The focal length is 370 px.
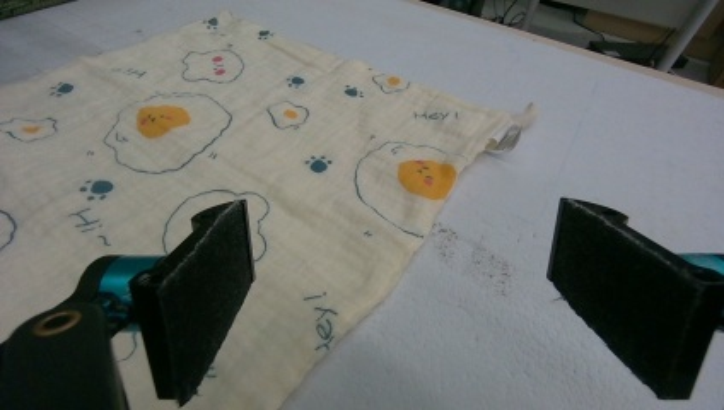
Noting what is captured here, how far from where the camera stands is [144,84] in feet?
0.901

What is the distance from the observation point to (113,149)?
0.733ft

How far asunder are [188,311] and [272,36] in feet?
1.076

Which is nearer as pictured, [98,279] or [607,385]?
[98,279]

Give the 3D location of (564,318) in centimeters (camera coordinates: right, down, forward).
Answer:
(9.0, 5.1, 16.5)

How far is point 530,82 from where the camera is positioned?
0.314 meters

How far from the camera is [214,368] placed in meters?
0.141

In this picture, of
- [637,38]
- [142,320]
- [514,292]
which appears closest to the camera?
[142,320]

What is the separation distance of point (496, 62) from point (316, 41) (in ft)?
0.540

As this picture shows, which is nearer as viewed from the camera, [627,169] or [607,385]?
[607,385]

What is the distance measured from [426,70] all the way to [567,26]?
7.650 feet

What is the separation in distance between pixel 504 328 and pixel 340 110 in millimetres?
179

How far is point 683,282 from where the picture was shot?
61 millimetres

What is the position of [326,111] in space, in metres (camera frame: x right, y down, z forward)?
(-0.025, -0.066, 0.265)

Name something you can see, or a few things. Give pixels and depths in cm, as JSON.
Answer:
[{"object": "small tag", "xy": [507, 134], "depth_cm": 25.9}]

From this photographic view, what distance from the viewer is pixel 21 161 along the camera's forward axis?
21.2cm

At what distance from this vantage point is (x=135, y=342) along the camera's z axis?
0.467ft

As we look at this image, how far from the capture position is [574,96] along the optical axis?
0.990 ft
